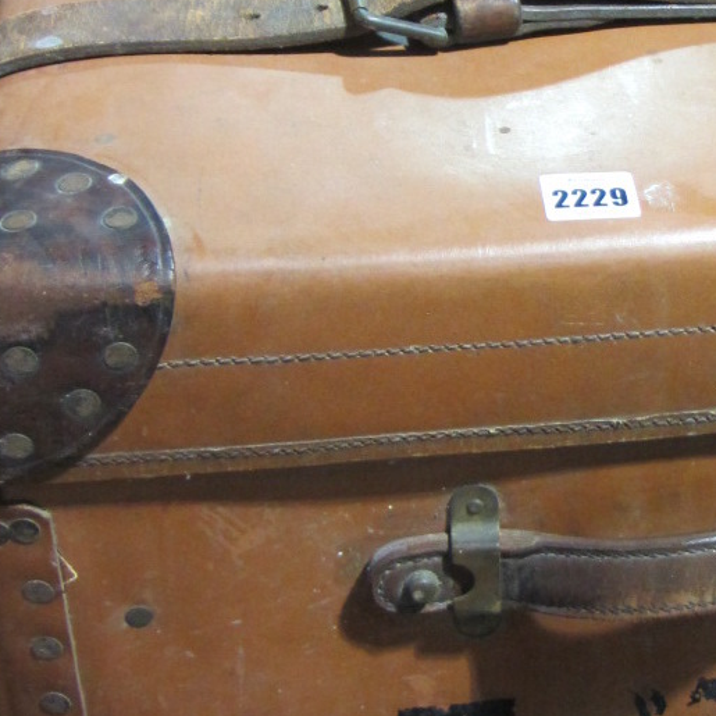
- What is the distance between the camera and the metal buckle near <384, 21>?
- 912 millimeters
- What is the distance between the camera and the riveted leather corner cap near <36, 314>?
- 795 millimeters
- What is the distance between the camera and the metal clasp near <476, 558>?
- 865 millimeters
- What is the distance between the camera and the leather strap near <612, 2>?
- 952 millimeters
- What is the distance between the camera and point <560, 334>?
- 837 millimeters
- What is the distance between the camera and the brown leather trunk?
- 852 millimeters
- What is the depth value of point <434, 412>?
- 841 millimeters
